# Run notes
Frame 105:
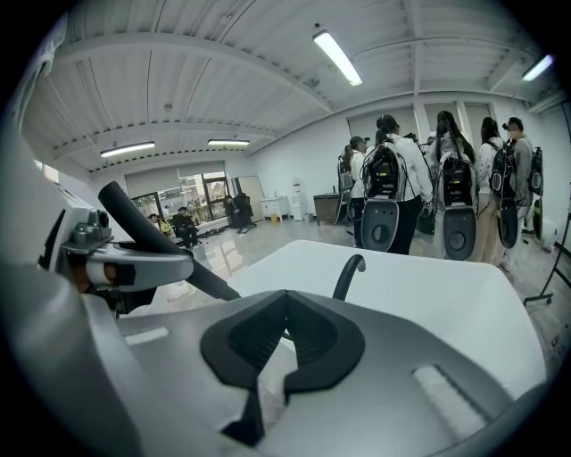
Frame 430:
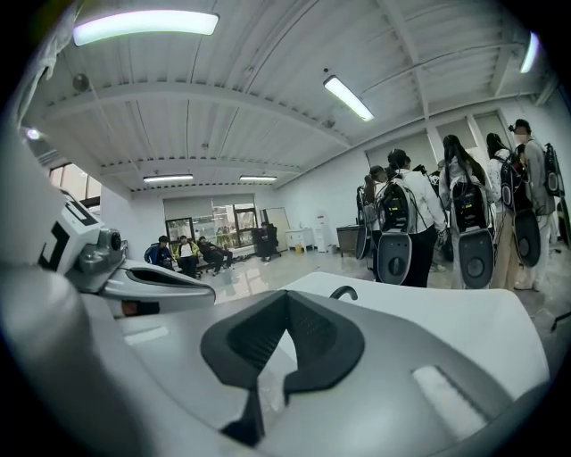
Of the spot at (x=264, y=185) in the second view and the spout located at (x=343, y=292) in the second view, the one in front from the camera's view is the spout located at (x=343, y=292) in the second view.
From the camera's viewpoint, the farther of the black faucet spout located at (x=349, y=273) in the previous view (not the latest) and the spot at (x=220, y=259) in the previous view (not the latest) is the spot at (x=220, y=259) in the previous view (not the latest).
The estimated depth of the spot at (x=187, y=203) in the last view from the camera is 13 feet.
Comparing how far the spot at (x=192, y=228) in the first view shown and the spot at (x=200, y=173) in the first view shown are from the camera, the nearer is the spot at (x=192, y=228) in the first view shown.
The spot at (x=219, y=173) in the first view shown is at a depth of 14 feet.
